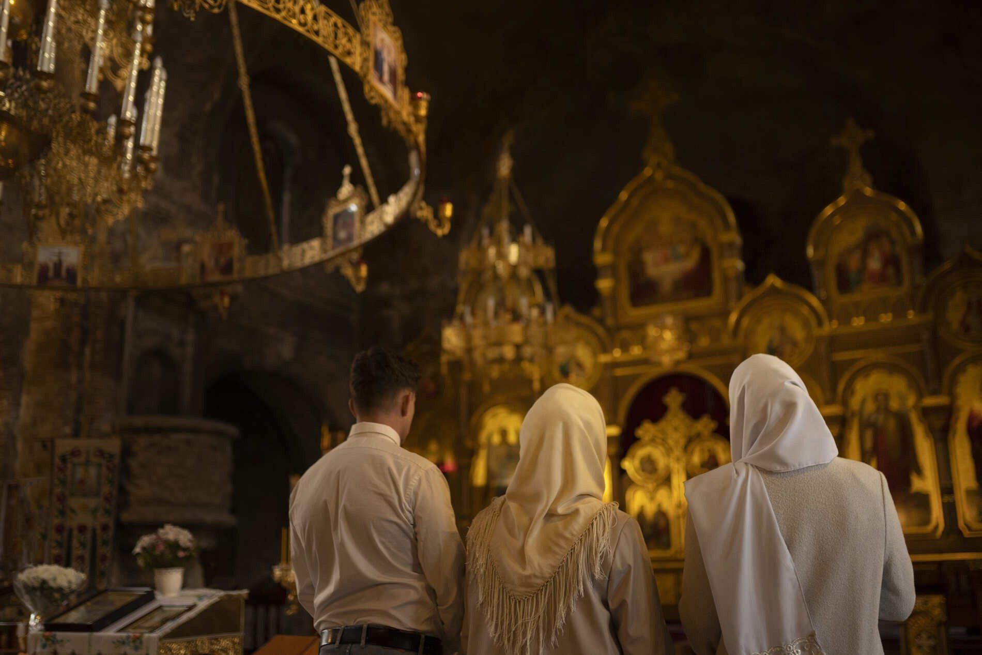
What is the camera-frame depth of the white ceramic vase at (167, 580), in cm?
473.8
